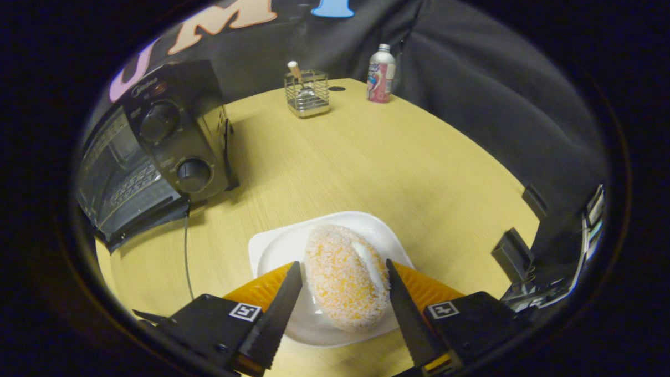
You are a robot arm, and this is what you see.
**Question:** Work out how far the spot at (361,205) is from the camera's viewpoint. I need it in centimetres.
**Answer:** 20.7 centimetres

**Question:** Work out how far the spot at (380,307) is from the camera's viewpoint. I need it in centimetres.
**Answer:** 9.0 centimetres

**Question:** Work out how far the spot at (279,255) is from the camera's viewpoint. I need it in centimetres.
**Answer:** 16.1 centimetres

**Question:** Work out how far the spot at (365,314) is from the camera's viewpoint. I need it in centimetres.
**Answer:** 8.5 centimetres

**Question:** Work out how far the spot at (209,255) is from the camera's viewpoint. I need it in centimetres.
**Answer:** 15.5 centimetres

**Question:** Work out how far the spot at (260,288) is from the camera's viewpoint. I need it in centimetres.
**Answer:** 9.3 centimetres

